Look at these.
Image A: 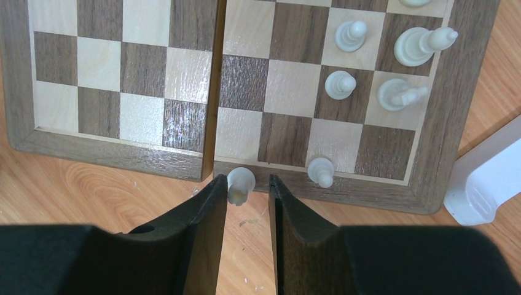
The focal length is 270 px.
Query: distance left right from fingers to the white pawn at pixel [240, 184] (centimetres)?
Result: 0.5 cm left.
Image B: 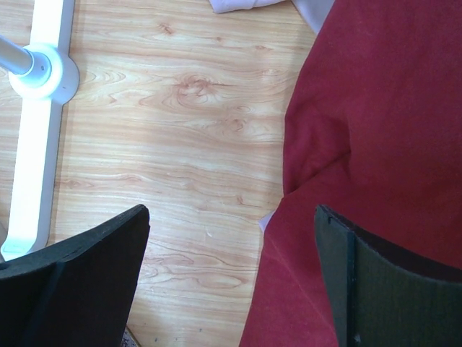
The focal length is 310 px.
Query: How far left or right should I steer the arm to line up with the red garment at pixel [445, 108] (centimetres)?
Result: 10.8 cm right.
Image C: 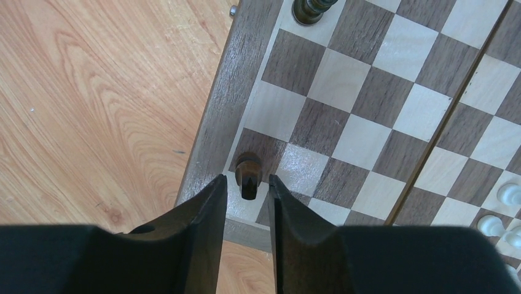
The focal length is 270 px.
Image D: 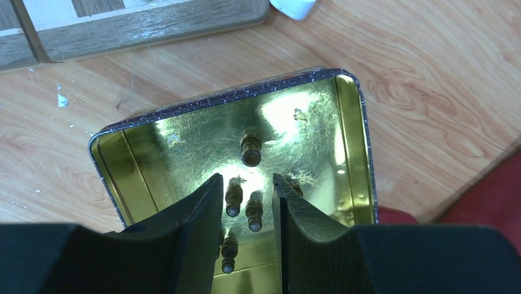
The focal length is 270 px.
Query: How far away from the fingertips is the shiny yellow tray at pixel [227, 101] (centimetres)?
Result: 5.4 cm.
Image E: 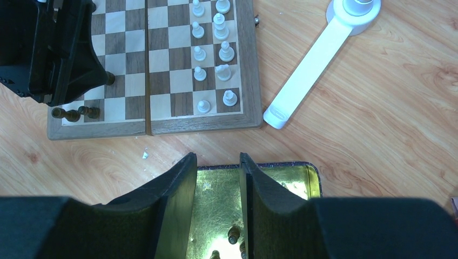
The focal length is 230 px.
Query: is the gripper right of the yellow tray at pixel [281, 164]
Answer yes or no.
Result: No.
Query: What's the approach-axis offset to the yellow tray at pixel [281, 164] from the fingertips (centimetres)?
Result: 5.3 cm.
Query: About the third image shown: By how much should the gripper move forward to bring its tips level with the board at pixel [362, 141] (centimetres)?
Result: 3.1 cm.
